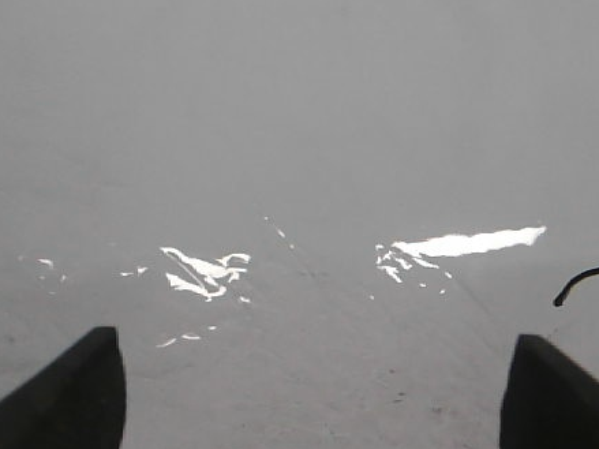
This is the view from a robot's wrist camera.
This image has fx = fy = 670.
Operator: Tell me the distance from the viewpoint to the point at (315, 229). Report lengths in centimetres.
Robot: 26.1
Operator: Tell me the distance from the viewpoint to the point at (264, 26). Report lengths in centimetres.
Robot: 25.1
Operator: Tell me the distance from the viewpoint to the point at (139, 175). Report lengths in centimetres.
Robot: 23.4
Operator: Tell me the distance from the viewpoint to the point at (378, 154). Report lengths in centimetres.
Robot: 27.1
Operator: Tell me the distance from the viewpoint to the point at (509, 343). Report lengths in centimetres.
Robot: 29.9
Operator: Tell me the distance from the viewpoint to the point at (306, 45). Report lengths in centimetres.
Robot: 25.8
